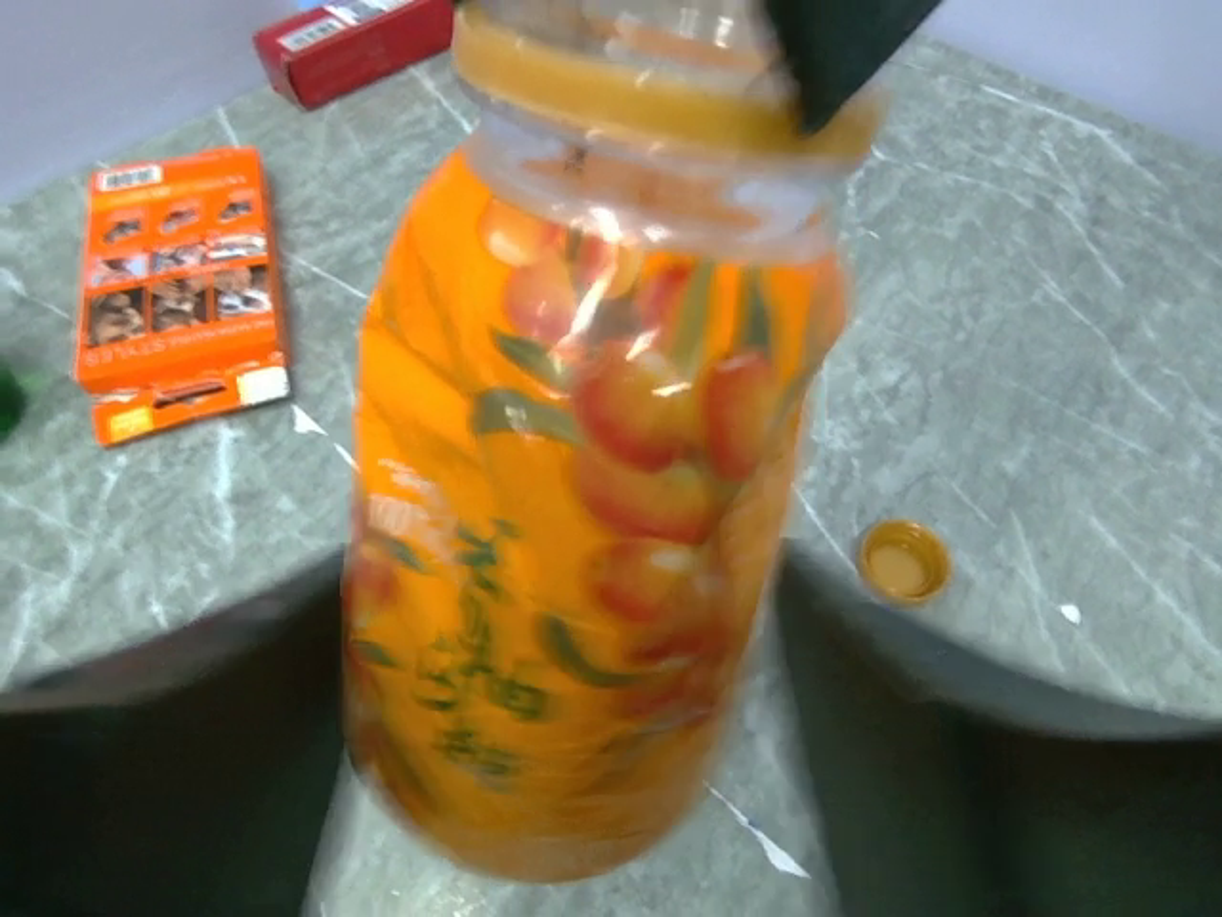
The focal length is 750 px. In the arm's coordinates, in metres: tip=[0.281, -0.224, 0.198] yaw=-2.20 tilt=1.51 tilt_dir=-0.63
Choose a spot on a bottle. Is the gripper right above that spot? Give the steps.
Bottle: pixel (608, 304)
Where the gripper would land: (584, 777)
Gap right in the image ≈ 0.004 m
Gap up in the image ≈ -0.023 m (measured parallel to the ground, though from here the point appears above the landing spot)
Image right, in the arm's axes = (cos(yaw), sin(yaw)) = (cos(-2.20), sin(-2.20)) = (-0.589, -0.808)
Image up, in the arm's axes = (-sin(yaw), cos(yaw)) = (0.808, -0.589)
Move = gap right · image right + gap up · image up = 0.004 · (-0.589, -0.808) + (-0.023) · (0.808, -0.589) = (-0.021, 0.010) m
New position = tip + move = (0.281, -0.224) + (-0.021, 0.010) = (0.260, -0.214) m
Length of the move = √((-0.021)² + 0.010²) = 0.023 m
Lined up (within 0.02 m)? 0.023 ≥ 0.02, so no
